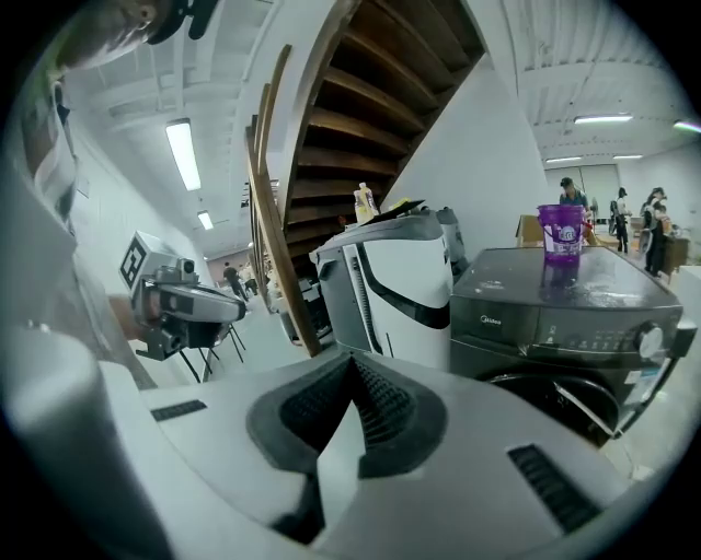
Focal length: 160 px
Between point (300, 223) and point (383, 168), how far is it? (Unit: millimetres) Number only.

1072

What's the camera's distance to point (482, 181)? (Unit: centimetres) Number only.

117.5

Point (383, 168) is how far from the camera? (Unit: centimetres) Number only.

159.7

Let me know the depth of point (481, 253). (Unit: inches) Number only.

25.4

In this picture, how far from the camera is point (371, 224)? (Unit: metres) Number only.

0.714

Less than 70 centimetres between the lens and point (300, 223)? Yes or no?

no

